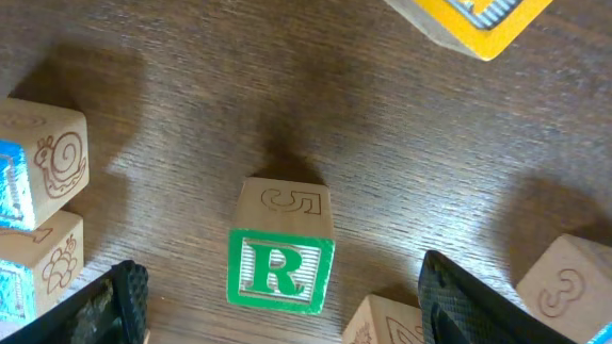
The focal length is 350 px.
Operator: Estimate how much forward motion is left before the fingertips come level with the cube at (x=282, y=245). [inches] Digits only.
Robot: 0.2
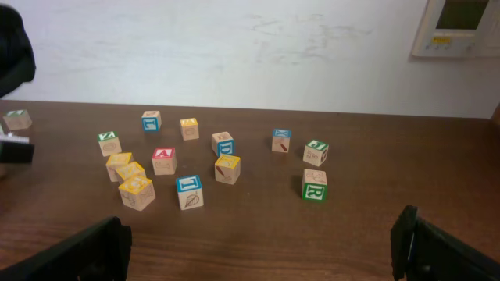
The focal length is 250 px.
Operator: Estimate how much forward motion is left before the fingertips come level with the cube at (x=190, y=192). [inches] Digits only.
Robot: 7.6
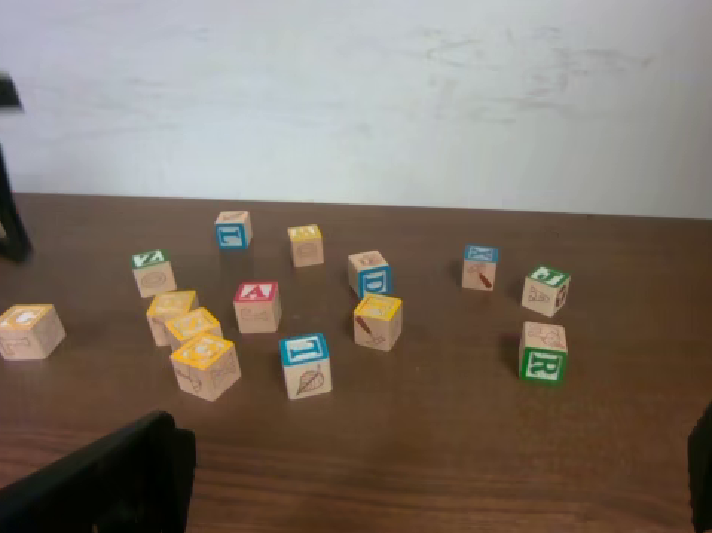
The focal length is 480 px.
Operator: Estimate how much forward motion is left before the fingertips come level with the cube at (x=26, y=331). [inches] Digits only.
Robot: 8.9
